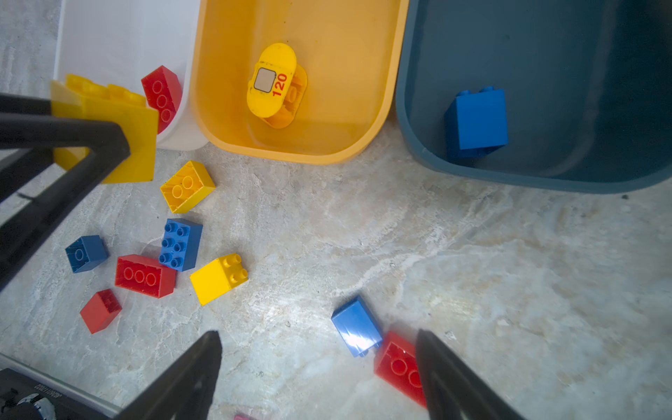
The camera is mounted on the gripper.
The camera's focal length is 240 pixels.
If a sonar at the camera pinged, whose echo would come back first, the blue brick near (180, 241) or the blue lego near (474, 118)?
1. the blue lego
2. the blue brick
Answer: 1. the blue lego
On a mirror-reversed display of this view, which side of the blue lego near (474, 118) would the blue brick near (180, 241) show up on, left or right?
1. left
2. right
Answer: 2. right
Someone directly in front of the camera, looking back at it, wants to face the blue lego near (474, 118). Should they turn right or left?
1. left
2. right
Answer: 1. left
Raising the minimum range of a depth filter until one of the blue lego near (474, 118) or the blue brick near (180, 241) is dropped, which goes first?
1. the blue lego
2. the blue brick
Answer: 1. the blue lego
